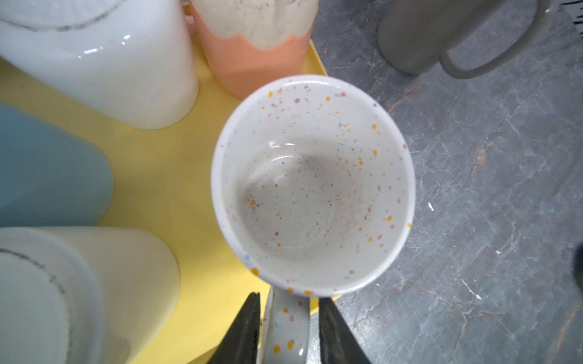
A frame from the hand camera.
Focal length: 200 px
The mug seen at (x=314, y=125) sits 4.7 inches from the camera.
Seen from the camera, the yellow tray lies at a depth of 6.6 inches.
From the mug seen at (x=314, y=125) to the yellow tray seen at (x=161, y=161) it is 5.2 inches.
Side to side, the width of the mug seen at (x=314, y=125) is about 3.2 inches.
